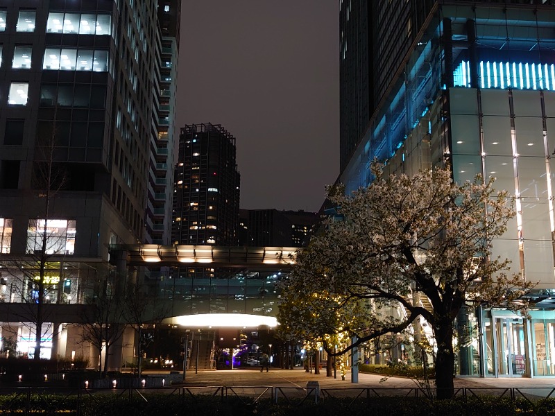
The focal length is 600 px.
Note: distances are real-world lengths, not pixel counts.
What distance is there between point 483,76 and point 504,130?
4.05 meters

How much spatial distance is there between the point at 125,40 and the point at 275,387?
62252mm

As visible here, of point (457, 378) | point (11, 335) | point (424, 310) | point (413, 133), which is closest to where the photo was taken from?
point (424, 310)

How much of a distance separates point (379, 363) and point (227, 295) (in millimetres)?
16030

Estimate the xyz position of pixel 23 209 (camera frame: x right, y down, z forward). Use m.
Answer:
(-24.99, 0.17, 59.41)

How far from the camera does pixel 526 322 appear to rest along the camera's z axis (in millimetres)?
39219

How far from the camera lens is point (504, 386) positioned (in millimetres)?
31438

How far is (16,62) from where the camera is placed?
2518 inches

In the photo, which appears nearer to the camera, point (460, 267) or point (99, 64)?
point (460, 267)

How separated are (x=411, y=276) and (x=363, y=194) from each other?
334cm

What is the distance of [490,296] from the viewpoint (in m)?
20.0

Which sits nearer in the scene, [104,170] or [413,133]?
[413,133]

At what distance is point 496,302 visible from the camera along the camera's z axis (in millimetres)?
20125

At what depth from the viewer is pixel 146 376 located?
39719mm

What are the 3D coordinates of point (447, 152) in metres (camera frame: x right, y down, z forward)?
(10.96, -3.61, 39.06)

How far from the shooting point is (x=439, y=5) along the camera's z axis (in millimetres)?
42094

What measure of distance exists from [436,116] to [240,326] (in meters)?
31.9

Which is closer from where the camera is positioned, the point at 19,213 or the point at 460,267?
the point at 460,267

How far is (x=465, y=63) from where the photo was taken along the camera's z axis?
135 ft

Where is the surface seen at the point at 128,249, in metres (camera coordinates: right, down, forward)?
(-15.59, 4.40, 63.31)

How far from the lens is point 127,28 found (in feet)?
253

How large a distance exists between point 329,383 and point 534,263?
15513 millimetres

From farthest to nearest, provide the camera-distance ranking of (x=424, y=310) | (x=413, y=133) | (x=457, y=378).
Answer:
(x=413, y=133)
(x=457, y=378)
(x=424, y=310)
